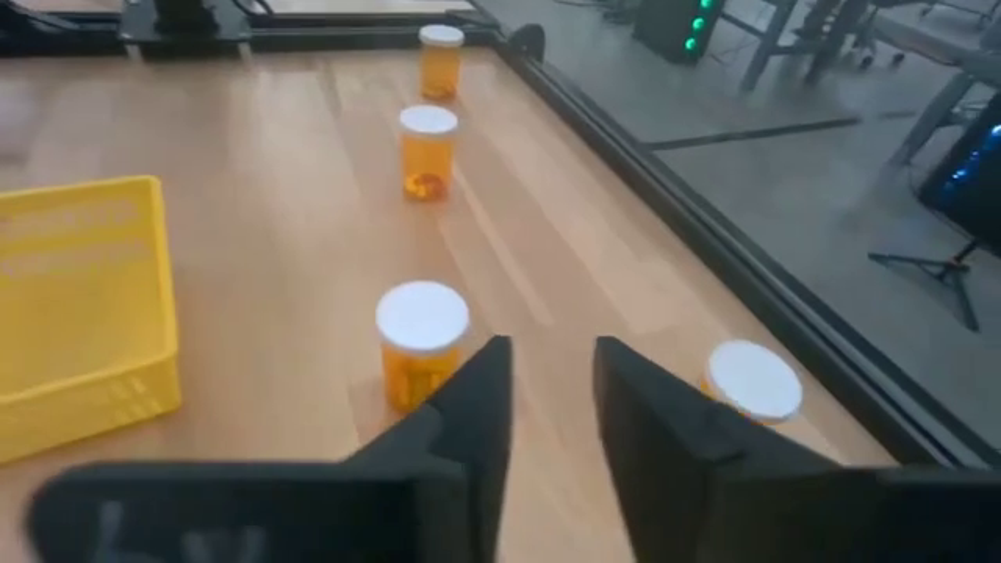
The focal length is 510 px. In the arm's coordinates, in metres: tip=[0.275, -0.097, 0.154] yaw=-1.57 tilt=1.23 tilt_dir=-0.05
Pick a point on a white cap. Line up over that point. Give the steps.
White cap: at (423, 311)
Where the gripper would land: below the image
Gap right in the image ~ -0.035 m
Gap up in the image ~ 0.103 m
Image right, in the arm's axes = (cos(yaw), sin(yaw)) = (cos(-1.57), sin(-1.57)) = (0.001, -1.000)
Image up, in the arm's axes = (-sin(yaw), cos(yaw)) = (1.000, 0.001)
Move = gap right * image right + gap up * image up = -0.035 * (0.001, -1.000) + 0.103 * (1.000, 0.001) = (0.103, 0.035) m
Target = tip + move = (0.275, -0.097) + (0.103, 0.035) = (0.378, -0.062) m
Length of the move = sqrt(0.103**2 + 0.035**2) = 0.109 m
Lined up before moving (within 0.02 m)? 0.109 >= 0.02, so no
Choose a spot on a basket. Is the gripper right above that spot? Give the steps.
Basket: at (88, 322)
Where the gripper would land: below the image
Gap right in the image ~ -0.227 m
Gap up in the image ~ 0.131 m
Image right, in the arm's axes = (cos(yaw), sin(yaw)) = (cos(-1.57), sin(-1.57)) = (0.001, -1.000)
Image up, in the arm's axes = (-sin(yaw), cos(yaw)) = (1.000, 0.001)
Move = gap right * image right + gap up * image up = -0.227 * (0.001, -1.000) + 0.131 * (1.000, 0.001) = (0.131, 0.227) m
Target = tip + move = (0.275, -0.097) + (0.131, 0.227) = (0.406, 0.130) m
Length of the move = sqrt(0.131**2 + 0.227**2) = 0.262 m
Lined up (within 0.02 m)? 0.262 >= 0.02, so no
